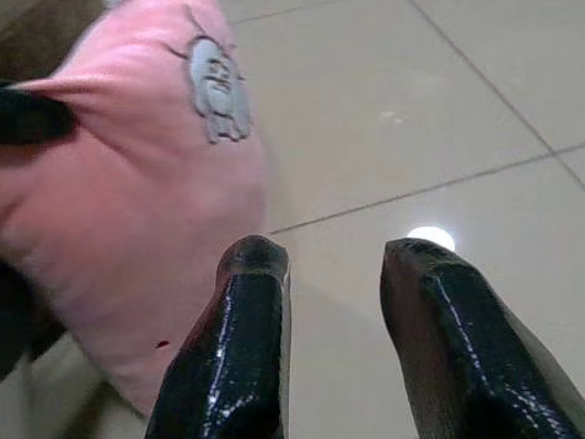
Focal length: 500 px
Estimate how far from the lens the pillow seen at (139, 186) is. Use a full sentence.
From the lens, the pillow seen at (139, 186) is about 33.5 centimeters away.
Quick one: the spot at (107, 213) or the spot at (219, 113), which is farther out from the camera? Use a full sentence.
In terms of distance to the camera, between the spot at (219, 113) and the spot at (107, 213) the larger belongs to the spot at (219, 113).
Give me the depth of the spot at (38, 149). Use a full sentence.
From where the picture was taken, the spot at (38, 149) is about 29.1 centimeters away.
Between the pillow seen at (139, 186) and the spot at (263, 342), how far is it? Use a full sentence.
The direct distance between the spot at (263, 342) and the pillow seen at (139, 186) works out to 29.0 centimeters.
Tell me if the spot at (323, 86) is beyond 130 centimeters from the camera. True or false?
False.
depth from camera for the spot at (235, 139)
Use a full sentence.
From where the picture was taken, the spot at (235, 139) is about 39.1 centimeters away.
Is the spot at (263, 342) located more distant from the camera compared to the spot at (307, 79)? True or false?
False.
